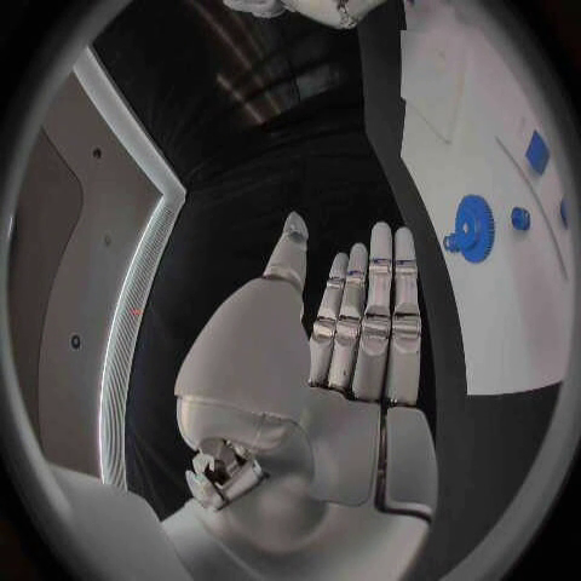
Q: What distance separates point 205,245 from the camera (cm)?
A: 108.1 cm.
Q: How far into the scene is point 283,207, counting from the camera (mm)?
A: Maybe 904 mm.
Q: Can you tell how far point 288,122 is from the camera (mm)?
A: Maybe 1023 mm.
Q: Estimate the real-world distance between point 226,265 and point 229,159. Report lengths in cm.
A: I get 96.2 cm.
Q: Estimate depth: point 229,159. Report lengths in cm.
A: Around 129.3 cm.
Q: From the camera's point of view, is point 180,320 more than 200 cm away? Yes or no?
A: no
